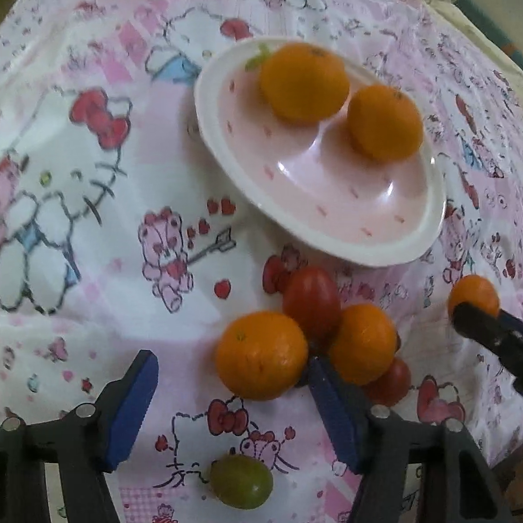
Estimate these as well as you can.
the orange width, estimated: 43 millimeters
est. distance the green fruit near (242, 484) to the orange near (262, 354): 66 millimeters
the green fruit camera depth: 106 millimeters
